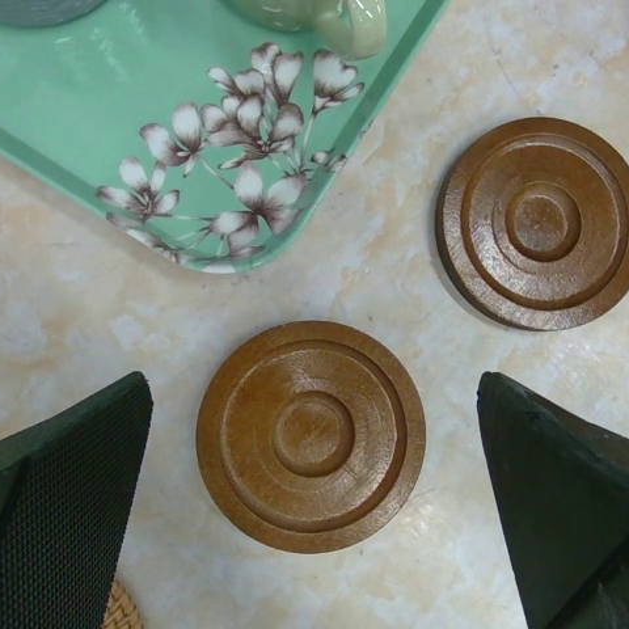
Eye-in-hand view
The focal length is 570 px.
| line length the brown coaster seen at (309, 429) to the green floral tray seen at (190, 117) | 16 centimeters |
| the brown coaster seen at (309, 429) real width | 11 centimeters |
